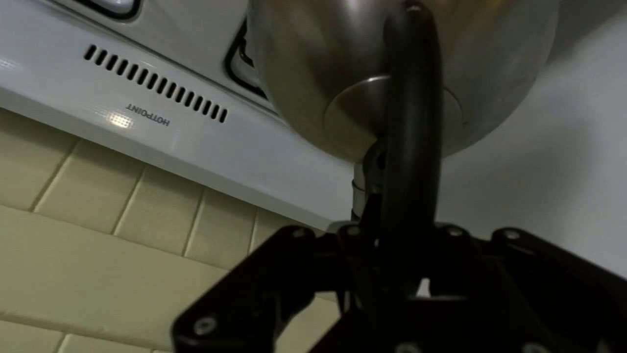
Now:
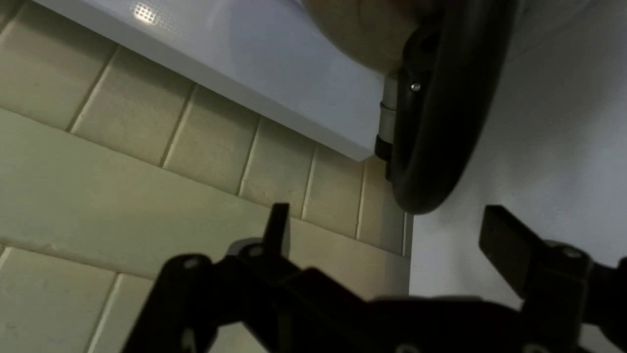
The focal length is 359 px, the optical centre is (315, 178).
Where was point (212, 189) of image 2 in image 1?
[224, 271]
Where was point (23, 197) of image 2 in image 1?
[80, 291]
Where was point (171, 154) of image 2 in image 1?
[190, 246]
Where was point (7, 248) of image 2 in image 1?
[66, 335]
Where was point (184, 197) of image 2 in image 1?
[202, 281]
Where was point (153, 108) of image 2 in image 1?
[174, 210]
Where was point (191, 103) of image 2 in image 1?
[202, 203]
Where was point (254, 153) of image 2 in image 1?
[255, 239]
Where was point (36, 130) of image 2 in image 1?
[89, 236]
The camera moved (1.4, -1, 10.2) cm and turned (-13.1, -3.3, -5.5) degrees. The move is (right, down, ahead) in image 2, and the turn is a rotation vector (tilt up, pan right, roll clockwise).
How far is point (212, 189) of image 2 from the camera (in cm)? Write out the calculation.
In image 1: (224, 271)
Lens distortion: small
Without the rotation = (224, 271) rotated by (13.1, 3.3, 5.5) degrees = (244, 179)
Shift in x = 244 − 212 = 32 px
Pixels from centre = 244 − 315 = -71 px
Depth = (focal length × move right − pixels from centre × move ahead) / shift = (359 × 1.4 − (-71) × 10.2) / 32 = (502.6 − (-724.2)) / 32 = 1226.8 / 32 = 38.3 cm
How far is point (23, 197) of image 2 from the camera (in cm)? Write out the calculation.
In image 1: (80, 291)
Lens distortion: small
Without the rotation = (80, 291) rotated by (13.1, 3.3, 5.5) degrees = (111, 183)
Shift in x = 111 − 23 = 88 px
Pixels from centre = 111 − 315 = -204 px
Depth = (focal length × move right − pixels from centre × move ahead) / shift = (359 × 1.4 − (-204) × 10.2) / 88 = (502.6 − (-2080.8)) / 88 = 2583.4 / 88 = 29.4 cm
